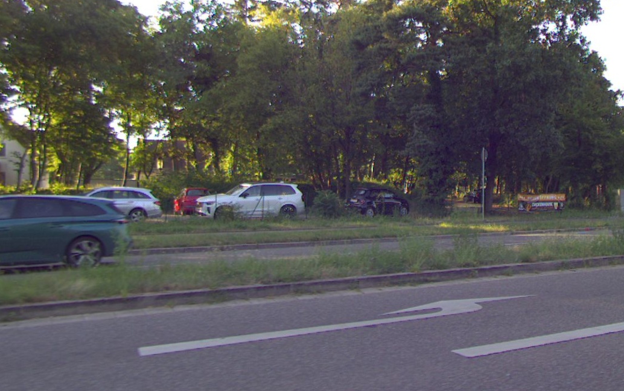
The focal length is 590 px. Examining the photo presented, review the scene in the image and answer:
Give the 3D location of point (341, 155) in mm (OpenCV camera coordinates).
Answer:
(1938, -2515, 38348)

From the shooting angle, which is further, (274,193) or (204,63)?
(204,63)

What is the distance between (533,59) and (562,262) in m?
18.0

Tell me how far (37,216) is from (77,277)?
5.15 m

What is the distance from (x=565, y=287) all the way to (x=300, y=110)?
93.1ft

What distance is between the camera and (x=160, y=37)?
123ft

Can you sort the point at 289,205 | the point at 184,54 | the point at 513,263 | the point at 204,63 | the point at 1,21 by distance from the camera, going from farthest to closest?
the point at 184,54 > the point at 204,63 > the point at 1,21 > the point at 289,205 > the point at 513,263

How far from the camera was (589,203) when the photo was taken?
116 feet

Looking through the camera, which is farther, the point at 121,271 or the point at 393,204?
the point at 393,204

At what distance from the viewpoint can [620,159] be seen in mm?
33751

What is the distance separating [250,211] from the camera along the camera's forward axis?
26971mm

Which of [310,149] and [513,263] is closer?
[513,263]

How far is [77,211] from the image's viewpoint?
39.9 feet

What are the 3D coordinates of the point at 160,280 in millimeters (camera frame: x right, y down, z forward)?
(-1847, 1002, 7727)

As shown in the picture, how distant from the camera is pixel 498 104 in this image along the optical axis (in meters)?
27.2

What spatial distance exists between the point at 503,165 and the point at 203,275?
26.3 metres

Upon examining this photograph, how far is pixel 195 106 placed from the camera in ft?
121

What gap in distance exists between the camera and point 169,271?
7.85 m

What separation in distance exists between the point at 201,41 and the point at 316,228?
22653mm

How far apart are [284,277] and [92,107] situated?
94.2ft

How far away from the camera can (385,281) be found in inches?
326

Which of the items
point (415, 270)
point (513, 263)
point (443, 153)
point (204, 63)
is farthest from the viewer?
point (204, 63)

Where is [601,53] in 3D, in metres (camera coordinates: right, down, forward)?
(24.54, -11.52, 47.41)
